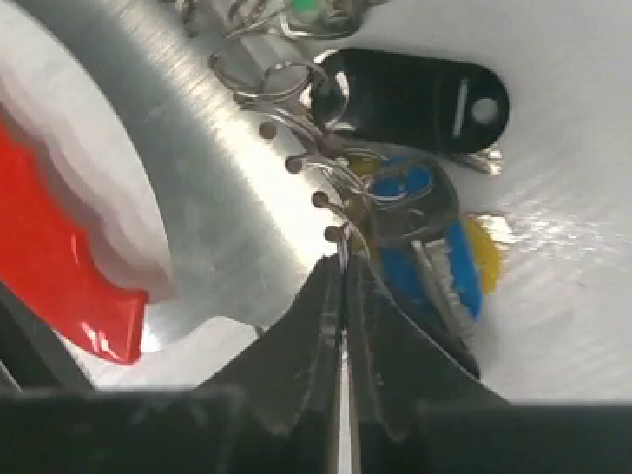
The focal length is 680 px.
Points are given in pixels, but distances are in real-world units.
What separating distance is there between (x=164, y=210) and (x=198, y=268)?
1.7 centimetres

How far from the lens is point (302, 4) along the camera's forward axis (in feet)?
0.509

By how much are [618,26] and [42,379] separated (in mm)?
184

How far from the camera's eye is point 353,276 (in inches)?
5.22

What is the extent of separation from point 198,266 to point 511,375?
86 millimetres

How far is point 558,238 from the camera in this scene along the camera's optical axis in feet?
0.546

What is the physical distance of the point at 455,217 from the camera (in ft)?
0.533

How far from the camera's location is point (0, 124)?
0.171 metres

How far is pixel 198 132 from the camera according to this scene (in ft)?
0.536

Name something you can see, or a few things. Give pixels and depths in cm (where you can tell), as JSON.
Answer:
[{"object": "keys", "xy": [375, 106], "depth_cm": 15.6}, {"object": "keyring", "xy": [141, 115]}]

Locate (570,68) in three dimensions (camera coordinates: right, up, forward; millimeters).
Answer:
(60, 40, 155)

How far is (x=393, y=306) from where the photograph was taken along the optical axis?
11.5 cm

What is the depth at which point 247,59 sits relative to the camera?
0.159 metres

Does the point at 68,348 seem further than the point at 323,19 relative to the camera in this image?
Yes

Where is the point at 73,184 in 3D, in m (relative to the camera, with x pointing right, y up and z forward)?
(-0.062, 0.014, 0.176)

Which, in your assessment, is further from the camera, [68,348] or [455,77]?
[68,348]

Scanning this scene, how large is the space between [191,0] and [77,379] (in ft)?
0.374

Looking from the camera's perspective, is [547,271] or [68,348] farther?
[68,348]
